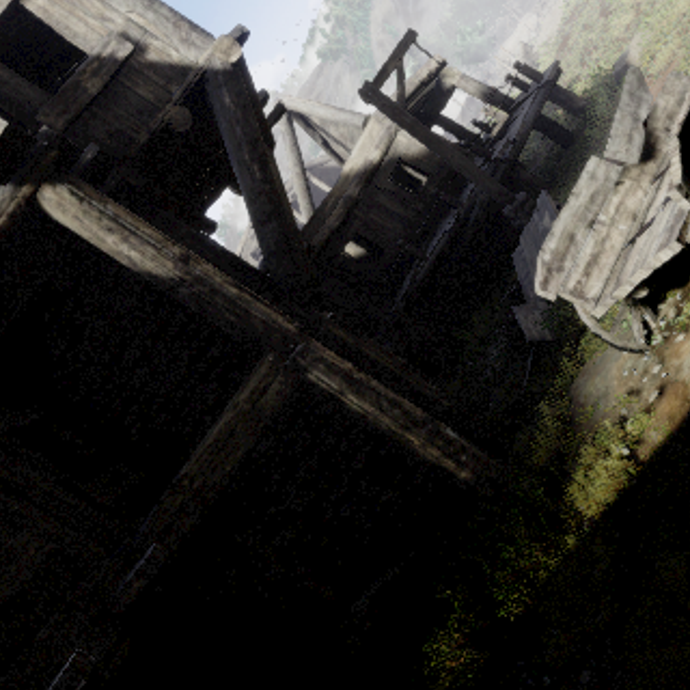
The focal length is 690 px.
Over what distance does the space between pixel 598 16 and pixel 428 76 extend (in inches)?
384

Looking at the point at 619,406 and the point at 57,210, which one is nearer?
the point at 619,406

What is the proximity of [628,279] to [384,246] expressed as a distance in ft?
47.4

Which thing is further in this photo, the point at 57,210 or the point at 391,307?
the point at 391,307

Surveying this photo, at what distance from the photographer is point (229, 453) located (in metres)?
6.38

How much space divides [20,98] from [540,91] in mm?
12153

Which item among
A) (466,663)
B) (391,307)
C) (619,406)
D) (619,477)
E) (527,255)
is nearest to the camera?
(619,477)

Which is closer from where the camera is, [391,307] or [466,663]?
[466,663]

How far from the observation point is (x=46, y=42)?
10.4m

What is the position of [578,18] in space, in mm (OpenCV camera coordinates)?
(9316, -12913, 26403)

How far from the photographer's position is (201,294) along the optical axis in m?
6.37

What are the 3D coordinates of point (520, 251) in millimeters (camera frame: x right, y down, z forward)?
(3134, -1645, 11890)

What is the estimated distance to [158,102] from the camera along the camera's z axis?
8645 millimetres

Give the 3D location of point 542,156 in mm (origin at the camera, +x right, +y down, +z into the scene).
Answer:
(6407, -6059, 21615)

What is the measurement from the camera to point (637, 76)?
22.0 ft

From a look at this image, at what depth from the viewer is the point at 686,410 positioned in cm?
483

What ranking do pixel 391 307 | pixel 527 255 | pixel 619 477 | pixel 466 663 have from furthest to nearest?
pixel 391 307
pixel 527 255
pixel 466 663
pixel 619 477

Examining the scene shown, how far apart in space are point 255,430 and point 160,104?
14.8 feet

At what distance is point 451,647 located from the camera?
6.24 metres

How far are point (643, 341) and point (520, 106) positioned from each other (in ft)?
47.0

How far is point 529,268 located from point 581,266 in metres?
5.85

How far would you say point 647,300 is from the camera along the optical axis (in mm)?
6078

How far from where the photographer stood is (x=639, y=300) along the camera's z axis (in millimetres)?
5887
